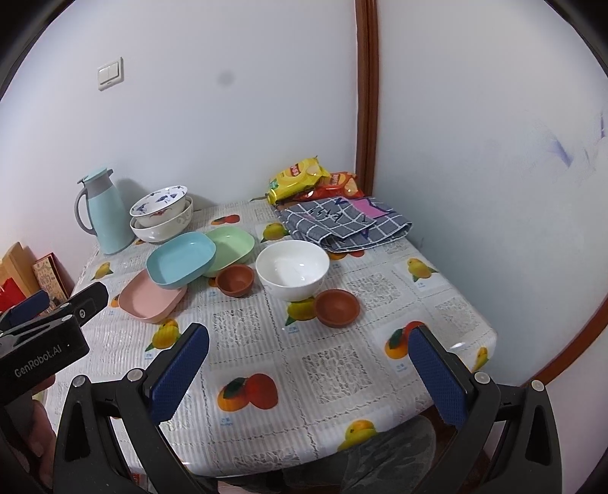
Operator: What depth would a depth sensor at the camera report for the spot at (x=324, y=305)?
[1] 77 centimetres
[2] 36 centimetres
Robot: 2
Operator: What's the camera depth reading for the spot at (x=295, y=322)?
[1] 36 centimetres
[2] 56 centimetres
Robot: 1
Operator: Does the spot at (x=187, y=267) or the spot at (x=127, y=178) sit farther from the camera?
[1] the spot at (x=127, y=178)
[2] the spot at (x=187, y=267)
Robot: 1
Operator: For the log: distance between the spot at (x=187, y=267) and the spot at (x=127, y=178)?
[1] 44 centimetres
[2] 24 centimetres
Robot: 1
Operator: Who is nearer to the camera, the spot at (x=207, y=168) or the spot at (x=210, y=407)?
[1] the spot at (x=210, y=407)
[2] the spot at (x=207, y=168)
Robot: 1
